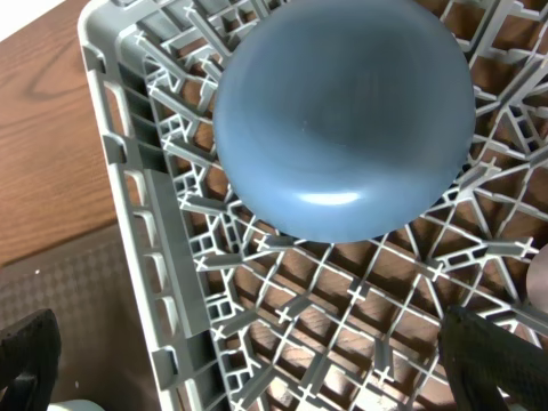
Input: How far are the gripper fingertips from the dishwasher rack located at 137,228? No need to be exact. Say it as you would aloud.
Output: two hundred fifty-two millimetres
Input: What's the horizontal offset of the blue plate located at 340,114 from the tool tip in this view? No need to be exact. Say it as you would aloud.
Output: right fifty-seven millimetres
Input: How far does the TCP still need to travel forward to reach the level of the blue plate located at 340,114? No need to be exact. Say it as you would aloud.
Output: one hundred seventy-five millimetres
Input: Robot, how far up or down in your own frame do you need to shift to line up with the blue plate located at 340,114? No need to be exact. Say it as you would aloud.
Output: up twenty-three millimetres
